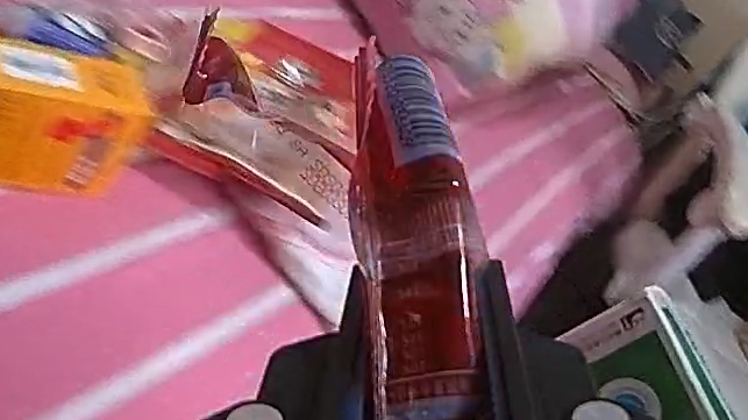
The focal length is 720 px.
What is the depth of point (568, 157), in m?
1.01
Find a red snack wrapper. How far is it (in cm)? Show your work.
Location: (415, 234)
Opposite edges: (365, 282), (474, 277)
Size in the image = sqrt((474 - 365)^2 + (282 - 277)^2) = 109 px
Physical size ≈ 1.6 cm
Depth = focal length * physical size / size in the image = 720 * 1.6 / 109 = 10.6 cm
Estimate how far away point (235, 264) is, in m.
0.42
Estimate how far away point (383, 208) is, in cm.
10.7
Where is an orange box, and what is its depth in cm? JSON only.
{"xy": [14, 129], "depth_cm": 31.3}
